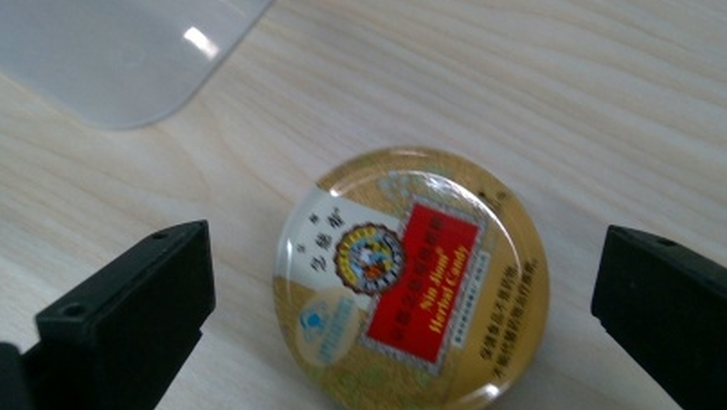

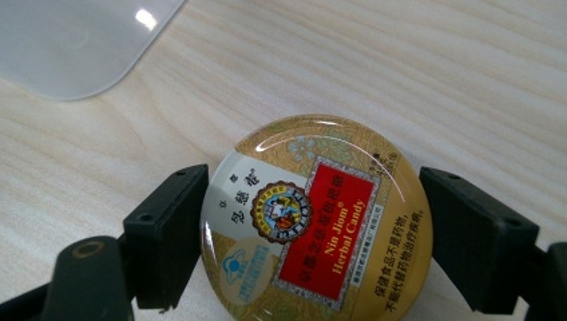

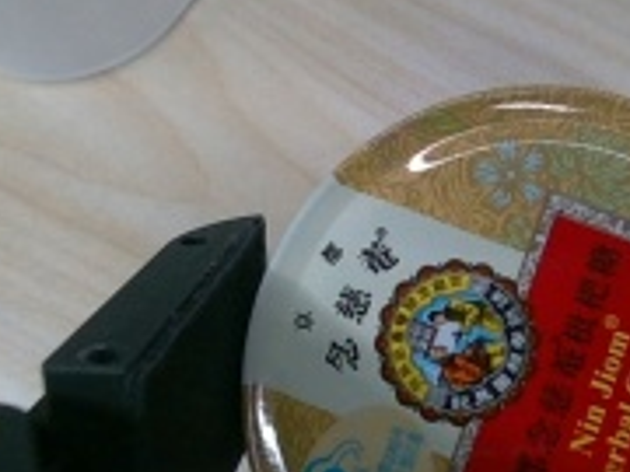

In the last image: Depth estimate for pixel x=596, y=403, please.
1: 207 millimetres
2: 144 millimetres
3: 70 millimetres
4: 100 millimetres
3
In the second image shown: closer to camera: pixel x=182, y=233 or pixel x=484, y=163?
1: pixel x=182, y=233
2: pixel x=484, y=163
1
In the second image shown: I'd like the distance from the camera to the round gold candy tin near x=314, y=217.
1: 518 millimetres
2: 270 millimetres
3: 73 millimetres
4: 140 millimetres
3
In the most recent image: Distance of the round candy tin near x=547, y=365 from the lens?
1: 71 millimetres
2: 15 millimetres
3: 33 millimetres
1
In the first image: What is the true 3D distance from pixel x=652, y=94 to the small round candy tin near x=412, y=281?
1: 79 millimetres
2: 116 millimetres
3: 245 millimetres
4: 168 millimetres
2
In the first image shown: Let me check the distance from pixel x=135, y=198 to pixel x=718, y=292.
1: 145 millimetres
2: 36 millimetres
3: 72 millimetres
1
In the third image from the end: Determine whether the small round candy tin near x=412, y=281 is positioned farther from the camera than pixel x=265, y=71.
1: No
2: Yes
1
